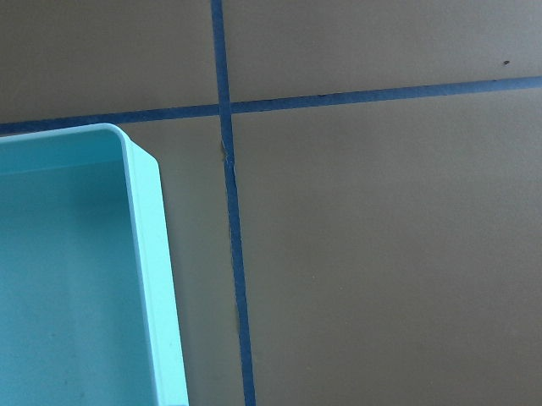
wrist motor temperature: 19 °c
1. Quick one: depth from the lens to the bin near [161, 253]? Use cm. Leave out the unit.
32.5
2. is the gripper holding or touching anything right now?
no, nothing that can be seen
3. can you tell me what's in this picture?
an empty-looking light blue plastic container sits at the left on a plain grey-brown surface marked with crossing strips of blue tape.
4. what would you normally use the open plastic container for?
holding or storing things
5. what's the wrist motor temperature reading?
the wrist motor is at 19 °c.
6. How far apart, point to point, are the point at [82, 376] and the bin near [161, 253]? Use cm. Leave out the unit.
14.8
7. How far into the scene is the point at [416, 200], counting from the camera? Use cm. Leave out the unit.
36.3
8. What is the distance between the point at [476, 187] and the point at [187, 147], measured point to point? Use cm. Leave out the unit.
27.0
